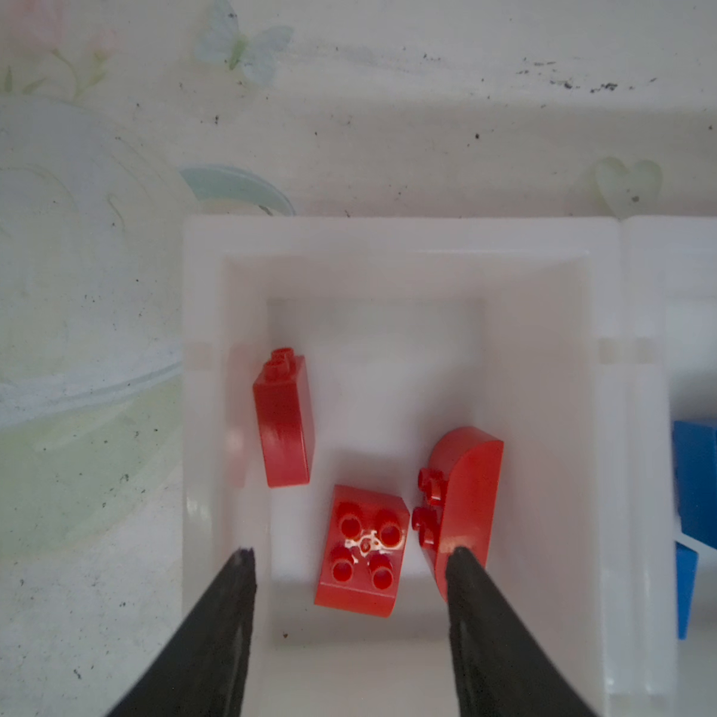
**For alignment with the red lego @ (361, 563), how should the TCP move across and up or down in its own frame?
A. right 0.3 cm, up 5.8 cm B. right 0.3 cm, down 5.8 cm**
B. right 0.3 cm, down 5.8 cm

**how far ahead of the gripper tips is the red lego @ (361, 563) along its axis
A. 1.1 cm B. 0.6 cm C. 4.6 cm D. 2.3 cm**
C. 4.6 cm

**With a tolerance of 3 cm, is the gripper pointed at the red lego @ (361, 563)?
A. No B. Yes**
A. No

